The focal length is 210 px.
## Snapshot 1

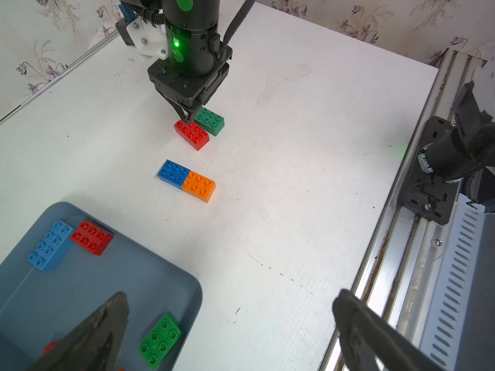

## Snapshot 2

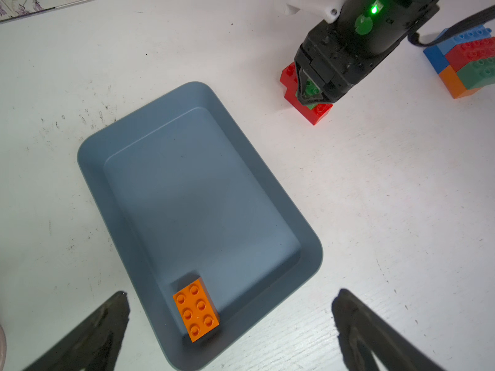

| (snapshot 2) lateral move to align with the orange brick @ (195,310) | Left by 39 mm |
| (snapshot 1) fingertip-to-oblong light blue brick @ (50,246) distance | 353 mm |
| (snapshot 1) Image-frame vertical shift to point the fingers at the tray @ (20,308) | Down |
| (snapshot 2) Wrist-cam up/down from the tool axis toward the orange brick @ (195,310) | Down |
